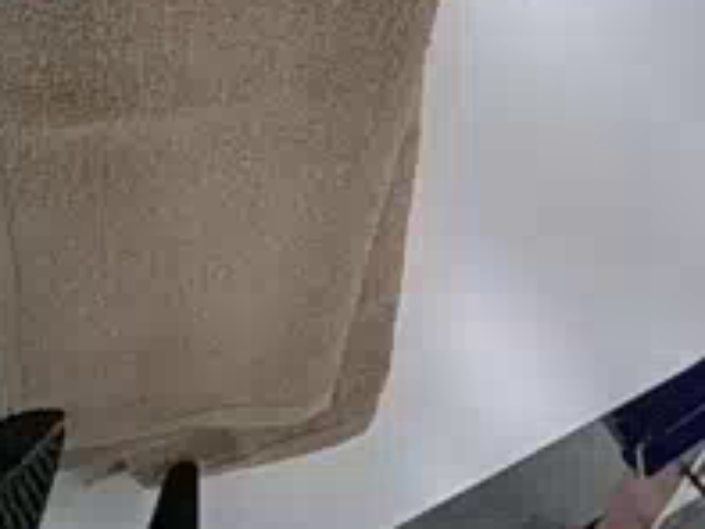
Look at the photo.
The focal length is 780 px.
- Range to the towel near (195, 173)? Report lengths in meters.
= 0.283
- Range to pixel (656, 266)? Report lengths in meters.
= 0.582
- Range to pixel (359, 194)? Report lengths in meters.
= 0.322
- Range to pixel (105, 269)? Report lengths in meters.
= 0.299
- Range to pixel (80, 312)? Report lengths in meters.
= 0.311
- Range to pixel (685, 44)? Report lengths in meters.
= 0.402
